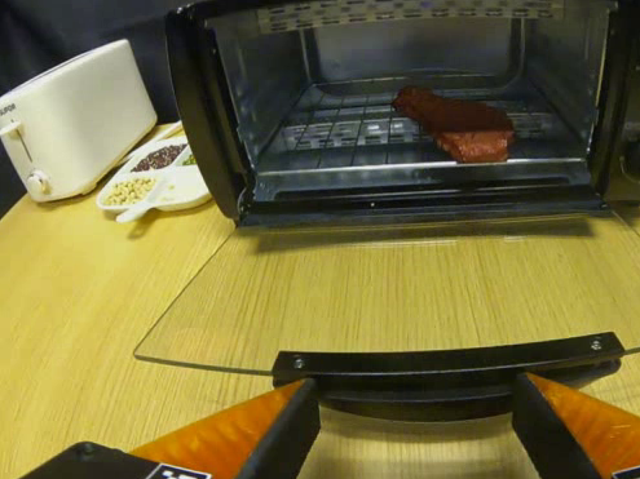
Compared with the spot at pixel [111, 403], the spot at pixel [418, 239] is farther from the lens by 6.2 cm.
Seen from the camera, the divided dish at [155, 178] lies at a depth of 39.4 cm.
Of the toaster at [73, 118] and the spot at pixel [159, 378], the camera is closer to the spot at pixel [159, 378].
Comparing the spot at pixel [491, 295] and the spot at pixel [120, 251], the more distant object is the spot at pixel [120, 251].
